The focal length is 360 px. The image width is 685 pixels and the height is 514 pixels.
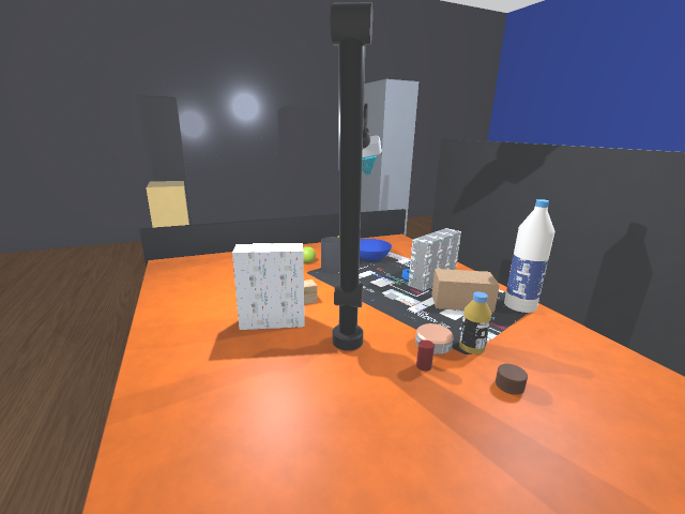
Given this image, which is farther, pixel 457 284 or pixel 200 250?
pixel 200 250

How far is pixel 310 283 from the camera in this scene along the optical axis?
1.034 metres

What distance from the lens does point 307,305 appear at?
102.1 centimetres

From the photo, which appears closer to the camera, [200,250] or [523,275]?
[523,275]

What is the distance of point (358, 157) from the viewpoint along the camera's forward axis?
0.644 meters

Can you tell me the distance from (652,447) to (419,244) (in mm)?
677

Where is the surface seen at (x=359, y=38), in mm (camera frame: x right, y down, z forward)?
(26, -340, 552)

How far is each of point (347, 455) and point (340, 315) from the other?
31.0 centimetres

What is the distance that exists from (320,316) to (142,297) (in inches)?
21.17

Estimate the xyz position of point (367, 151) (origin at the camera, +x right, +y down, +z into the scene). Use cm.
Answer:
(7.4, -31.1, 105.0)

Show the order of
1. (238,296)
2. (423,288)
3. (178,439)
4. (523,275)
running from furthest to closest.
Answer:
(423,288) → (523,275) → (238,296) → (178,439)

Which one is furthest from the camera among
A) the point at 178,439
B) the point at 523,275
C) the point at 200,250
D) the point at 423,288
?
the point at 200,250

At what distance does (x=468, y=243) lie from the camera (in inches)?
62.41

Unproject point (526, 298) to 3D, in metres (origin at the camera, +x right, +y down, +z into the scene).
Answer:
(0.514, 0.115, 0.996)

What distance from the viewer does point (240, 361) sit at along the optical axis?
774 mm

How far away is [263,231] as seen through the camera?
146.6 cm

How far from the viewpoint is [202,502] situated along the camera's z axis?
0.483m

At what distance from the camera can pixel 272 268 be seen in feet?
2.777

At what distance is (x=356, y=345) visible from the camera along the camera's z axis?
0.816m

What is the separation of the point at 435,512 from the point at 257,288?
0.570 meters

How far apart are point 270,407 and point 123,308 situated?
207.8 centimetres

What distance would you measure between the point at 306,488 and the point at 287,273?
462 millimetres
